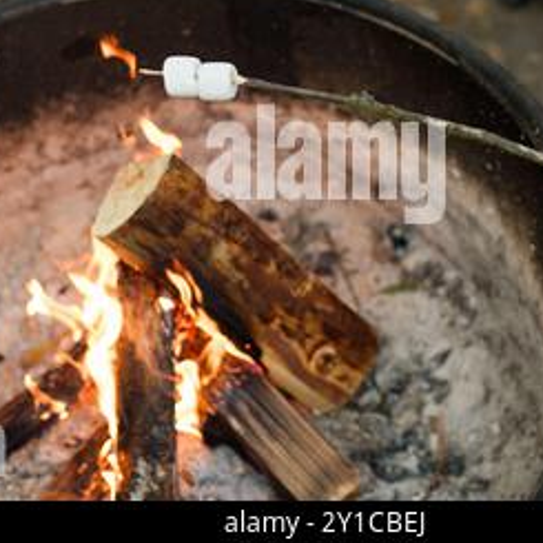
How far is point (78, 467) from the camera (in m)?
2.31
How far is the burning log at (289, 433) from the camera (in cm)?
232.2
